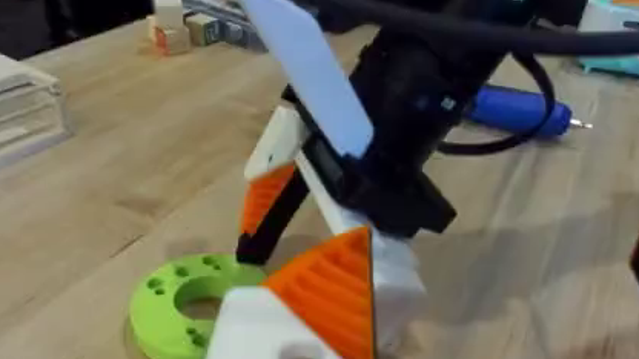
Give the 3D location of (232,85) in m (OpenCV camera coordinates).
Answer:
(-0.097, -0.106, 0.657)

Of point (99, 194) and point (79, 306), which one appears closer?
point (79, 306)

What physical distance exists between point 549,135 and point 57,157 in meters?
0.48

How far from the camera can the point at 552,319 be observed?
0.38 m

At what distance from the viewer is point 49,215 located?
445mm

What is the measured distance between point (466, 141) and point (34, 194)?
40.0 cm

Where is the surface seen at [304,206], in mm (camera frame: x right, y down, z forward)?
(-12, 23, 472)

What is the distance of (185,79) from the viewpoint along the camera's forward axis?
0.66 m

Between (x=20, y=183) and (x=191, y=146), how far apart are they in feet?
0.46

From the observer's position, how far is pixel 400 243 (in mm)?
272

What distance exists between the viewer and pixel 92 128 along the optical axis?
558mm

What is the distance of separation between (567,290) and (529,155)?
0.20 m

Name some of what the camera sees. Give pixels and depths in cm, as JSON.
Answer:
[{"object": "blue screwdriver", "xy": [518, 112], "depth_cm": 58.4}]

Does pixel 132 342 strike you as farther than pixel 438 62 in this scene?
Yes

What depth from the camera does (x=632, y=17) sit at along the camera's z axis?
2.372 ft

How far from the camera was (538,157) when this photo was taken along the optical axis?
1.864 feet

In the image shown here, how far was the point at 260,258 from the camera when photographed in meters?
0.37

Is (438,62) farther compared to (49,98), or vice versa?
(49,98)
